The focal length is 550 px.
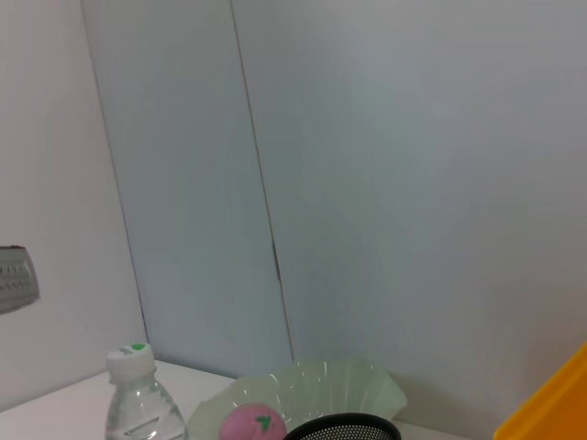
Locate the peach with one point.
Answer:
[256, 426]

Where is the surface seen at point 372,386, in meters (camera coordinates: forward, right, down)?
(0.590, 0.077, 0.175)

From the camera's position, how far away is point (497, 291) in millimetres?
492

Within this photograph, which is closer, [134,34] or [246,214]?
[246,214]

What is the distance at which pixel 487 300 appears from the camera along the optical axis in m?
0.500

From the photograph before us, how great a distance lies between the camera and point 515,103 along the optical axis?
44.7cm

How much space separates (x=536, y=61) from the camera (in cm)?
43.0

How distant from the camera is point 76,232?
92.1 centimetres

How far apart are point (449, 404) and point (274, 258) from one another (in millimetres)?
267

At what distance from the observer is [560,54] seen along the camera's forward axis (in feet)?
1.368

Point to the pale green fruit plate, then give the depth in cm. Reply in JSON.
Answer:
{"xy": [322, 390], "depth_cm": 63.8}

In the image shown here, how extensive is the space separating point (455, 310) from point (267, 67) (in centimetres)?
33.9

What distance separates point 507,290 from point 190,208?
48.1cm

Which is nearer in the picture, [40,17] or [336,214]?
[336,214]

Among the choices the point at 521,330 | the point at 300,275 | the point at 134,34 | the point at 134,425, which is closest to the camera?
the point at 134,425

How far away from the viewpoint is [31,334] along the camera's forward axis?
2.869ft

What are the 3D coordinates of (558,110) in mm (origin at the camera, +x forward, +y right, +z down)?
(426, 196, -84)

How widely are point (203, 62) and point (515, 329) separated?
49.3 centimetres

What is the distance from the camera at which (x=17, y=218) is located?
33.84 inches
